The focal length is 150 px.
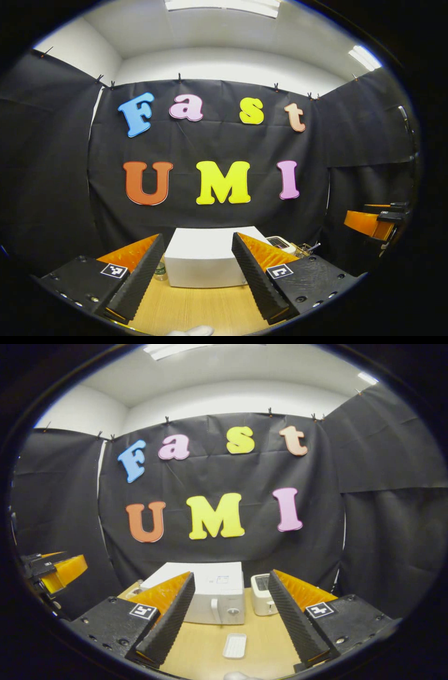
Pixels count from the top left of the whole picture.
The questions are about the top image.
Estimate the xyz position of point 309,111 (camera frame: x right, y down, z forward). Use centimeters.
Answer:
(83.0, -59.2, 115.1)

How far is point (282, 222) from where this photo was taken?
99.0 centimetres

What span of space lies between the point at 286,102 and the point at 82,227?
1890 millimetres

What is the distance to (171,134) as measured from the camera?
908mm

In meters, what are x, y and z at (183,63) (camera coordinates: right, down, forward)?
(-0.315, -1.074, 0.995)

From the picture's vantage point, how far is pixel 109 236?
0.703 meters

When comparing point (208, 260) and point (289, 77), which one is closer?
point (208, 260)

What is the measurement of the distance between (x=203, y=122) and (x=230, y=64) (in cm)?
76.9

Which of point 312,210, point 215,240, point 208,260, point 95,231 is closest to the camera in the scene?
point 208,260

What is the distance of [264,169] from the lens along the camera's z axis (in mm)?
1011

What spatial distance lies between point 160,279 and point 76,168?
0.870m

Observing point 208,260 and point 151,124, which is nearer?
point 208,260

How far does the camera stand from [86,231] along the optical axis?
0.564 meters

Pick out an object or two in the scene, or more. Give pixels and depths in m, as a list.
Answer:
- microwave [203,261]: 0.415 m

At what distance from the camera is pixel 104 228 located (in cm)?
69.9

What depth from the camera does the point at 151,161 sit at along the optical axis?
85.8 centimetres

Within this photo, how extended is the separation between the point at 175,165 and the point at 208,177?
227 millimetres

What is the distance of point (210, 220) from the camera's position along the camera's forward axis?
2.962ft
